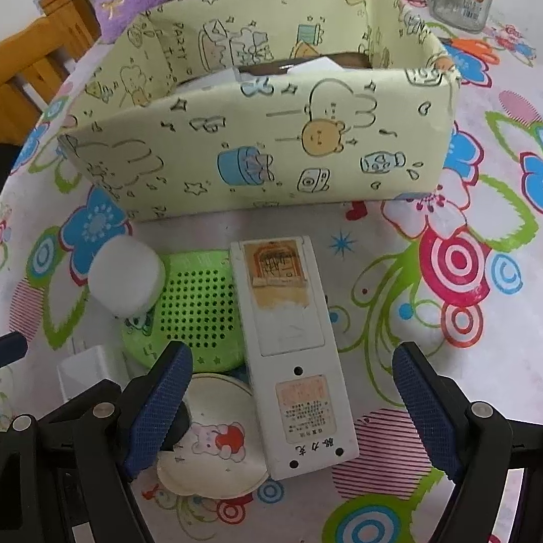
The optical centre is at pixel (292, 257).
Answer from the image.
Q1. Tell me the coordinates of the white remote control in the camera's frame of reference, where the axes are x right, y down, z forward, in millimetres.
A1. [0, 43, 141]

